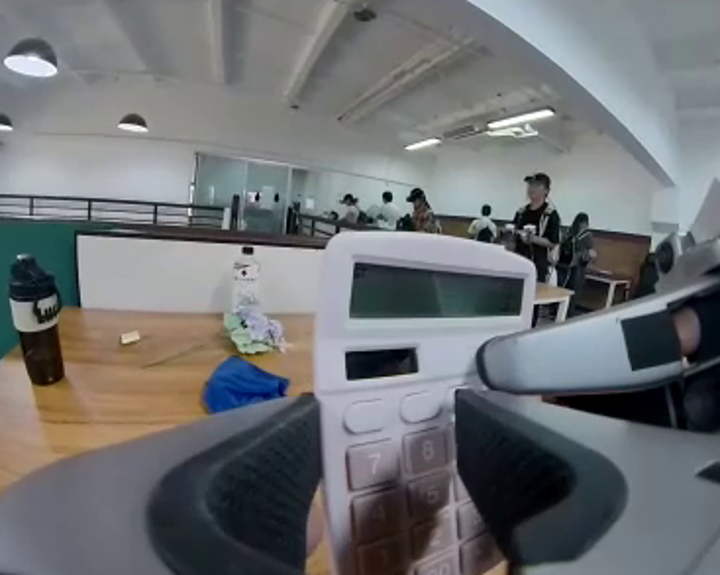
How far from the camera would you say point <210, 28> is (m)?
3.02m.
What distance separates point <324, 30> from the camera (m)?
2.96m.
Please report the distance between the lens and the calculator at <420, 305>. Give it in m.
0.11m.
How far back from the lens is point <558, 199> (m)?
4.11m.
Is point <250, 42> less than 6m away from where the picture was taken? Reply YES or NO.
YES.
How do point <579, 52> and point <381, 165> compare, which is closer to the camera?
Point <579, 52>.
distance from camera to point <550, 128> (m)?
3.72m.
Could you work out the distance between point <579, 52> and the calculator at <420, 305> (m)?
2.38m.
